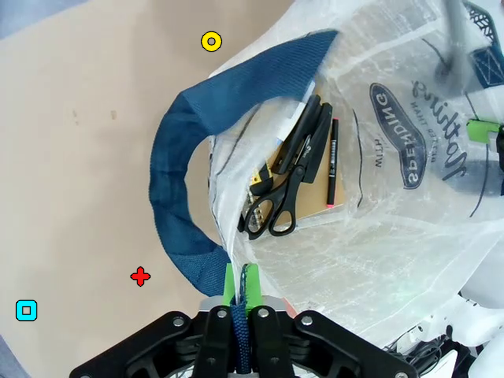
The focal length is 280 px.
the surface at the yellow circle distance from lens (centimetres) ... 35.4
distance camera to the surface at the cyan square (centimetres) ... 33.3
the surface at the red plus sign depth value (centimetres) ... 38.0
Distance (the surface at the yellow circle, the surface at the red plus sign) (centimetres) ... 35.2
